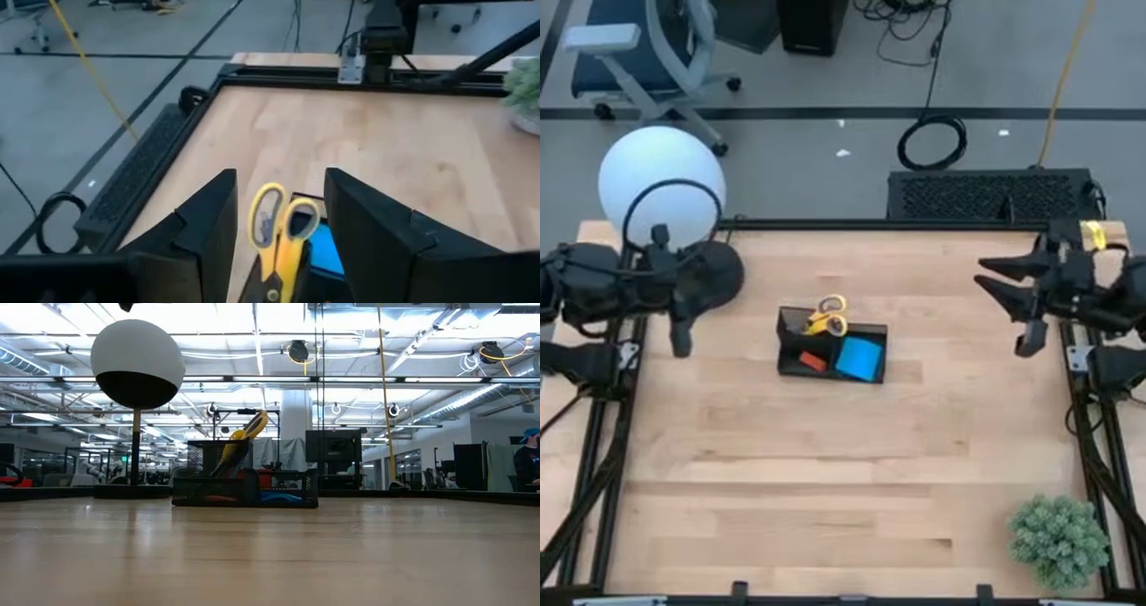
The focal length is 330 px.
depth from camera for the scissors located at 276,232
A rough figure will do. Roughly 0.34 m.
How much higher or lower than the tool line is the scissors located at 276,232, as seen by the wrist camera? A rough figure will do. Down by 0.17 m.
